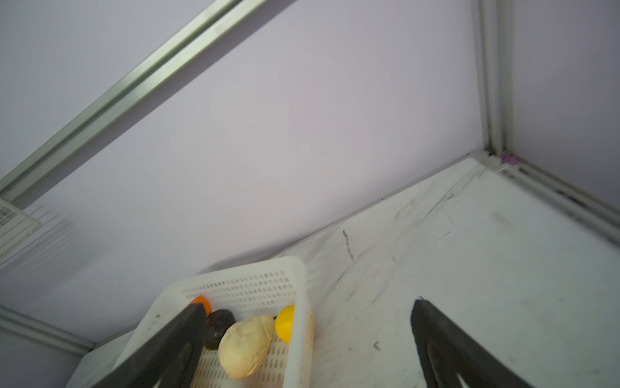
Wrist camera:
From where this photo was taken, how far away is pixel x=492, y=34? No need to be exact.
about 309 mm
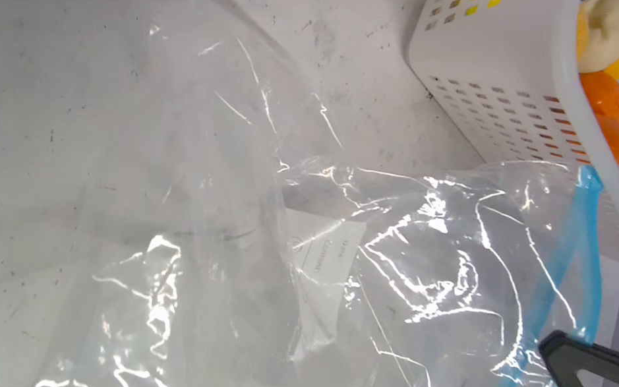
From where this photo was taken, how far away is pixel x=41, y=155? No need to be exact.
about 160 mm
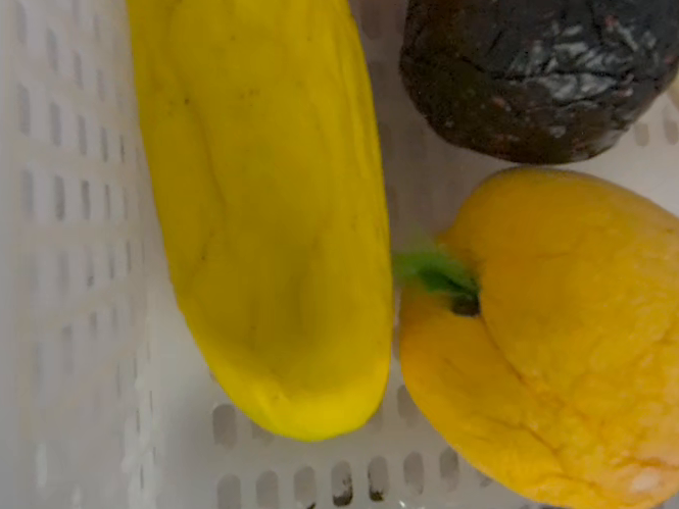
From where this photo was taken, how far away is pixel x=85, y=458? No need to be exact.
about 100 mm
